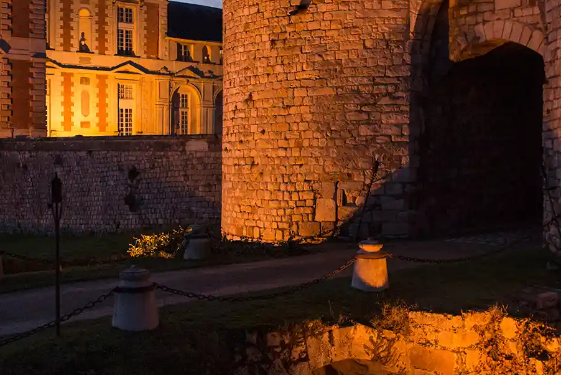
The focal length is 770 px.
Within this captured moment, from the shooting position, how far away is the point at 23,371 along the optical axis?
6.65 m

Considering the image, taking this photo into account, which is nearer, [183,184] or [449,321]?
[449,321]

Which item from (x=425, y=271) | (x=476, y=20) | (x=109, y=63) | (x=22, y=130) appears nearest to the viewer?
(x=425, y=271)

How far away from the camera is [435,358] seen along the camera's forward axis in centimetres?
843

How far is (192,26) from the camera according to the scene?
4452 cm

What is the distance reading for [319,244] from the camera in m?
13.9

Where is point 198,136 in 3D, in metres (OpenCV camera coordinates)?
(-2.32, -1.44, 21.64)

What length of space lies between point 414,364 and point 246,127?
303 inches

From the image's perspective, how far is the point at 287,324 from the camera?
323 inches

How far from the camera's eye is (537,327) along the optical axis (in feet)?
27.4

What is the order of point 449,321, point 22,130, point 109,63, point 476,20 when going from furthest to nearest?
point 109,63, point 22,130, point 476,20, point 449,321

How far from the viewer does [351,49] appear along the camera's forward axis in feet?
45.5

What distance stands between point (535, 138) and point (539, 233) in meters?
3.22

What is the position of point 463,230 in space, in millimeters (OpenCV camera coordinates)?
(3434, 796, 14659)

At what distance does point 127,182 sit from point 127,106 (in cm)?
1785

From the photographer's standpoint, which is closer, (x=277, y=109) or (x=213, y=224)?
(x=277, y=109)

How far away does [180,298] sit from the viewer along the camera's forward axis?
31.5 feet

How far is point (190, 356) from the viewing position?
738 cm

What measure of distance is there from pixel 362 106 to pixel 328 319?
6.08 metres

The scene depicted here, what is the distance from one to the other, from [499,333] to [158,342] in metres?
3.66

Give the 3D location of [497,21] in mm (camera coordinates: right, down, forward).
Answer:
(3504, -2683, 12473)

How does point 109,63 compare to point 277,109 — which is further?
point 109,63

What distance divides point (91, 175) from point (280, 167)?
9702 millimetres
